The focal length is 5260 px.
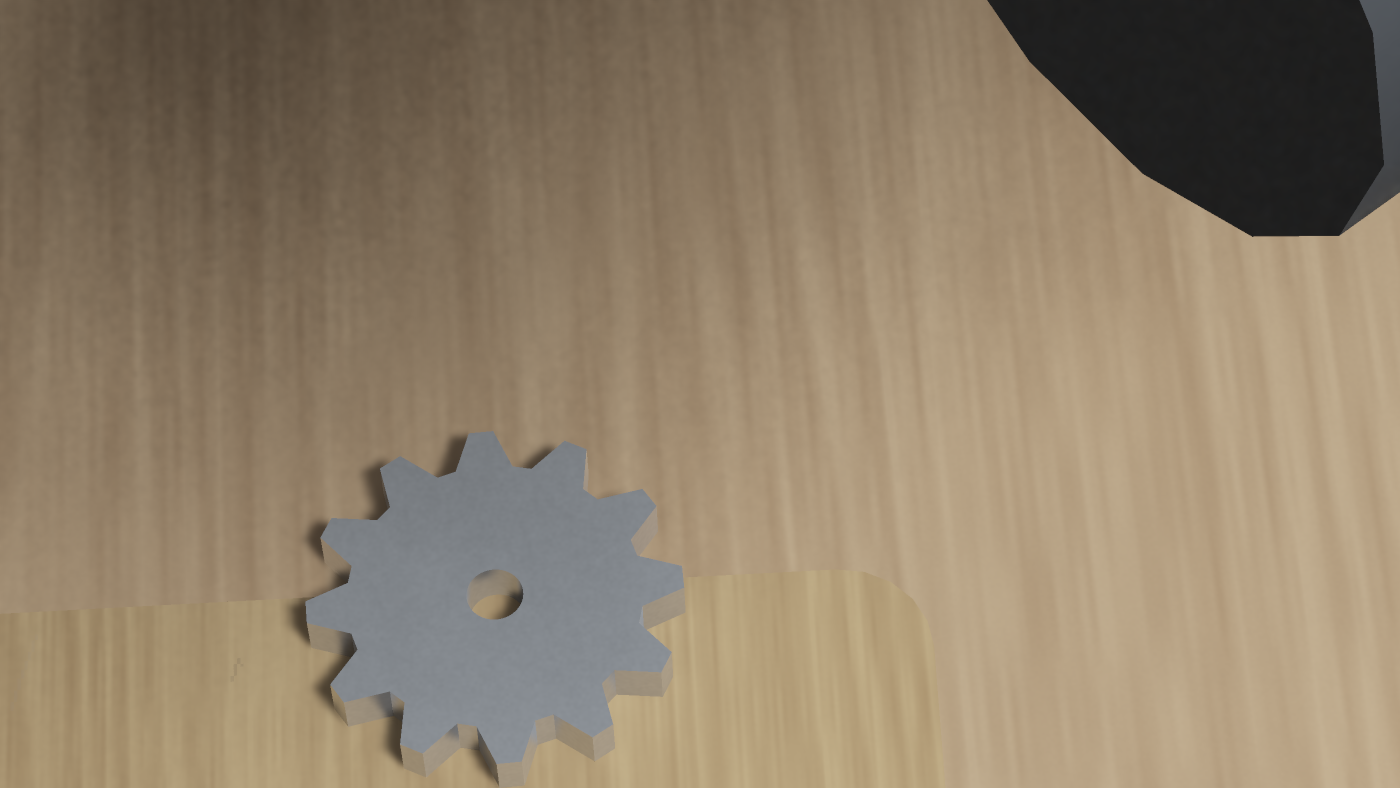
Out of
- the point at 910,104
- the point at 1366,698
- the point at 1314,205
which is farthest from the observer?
the point at 910,104

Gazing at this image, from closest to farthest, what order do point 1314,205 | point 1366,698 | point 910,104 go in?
point 1314,205 < point 1366,698 < point 910,104

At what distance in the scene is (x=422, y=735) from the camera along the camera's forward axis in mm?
698

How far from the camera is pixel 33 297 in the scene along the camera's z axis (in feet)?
2.440

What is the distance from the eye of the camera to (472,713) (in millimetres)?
700

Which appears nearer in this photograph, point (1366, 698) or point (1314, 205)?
point (1314, 205)

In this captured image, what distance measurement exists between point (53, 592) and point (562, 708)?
0.074m

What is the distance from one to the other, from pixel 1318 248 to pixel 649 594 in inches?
4.37

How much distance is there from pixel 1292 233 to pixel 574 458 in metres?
0.317

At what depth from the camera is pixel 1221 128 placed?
1.342ft

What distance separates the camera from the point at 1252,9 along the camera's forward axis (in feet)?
1.289

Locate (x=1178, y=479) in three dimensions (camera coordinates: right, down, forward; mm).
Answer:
(66, 12, 724)

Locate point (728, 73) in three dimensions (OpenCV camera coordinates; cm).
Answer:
(0.4, -4.6, 76.1)

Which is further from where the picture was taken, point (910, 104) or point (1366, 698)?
point (910, 104)

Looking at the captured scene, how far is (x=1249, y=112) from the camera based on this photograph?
0.403 meters

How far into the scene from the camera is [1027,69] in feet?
2.493

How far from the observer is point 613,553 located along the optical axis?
28.03 inches

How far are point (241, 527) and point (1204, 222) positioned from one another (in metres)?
0.143

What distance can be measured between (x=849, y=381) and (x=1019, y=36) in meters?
0.304

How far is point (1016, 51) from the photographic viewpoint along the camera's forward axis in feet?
2.498

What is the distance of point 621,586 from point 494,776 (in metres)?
0.031

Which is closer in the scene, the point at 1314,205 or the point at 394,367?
the point at 1314,205

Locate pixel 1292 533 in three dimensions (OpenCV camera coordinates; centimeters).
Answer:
(8.1, 1.9, 72.0)
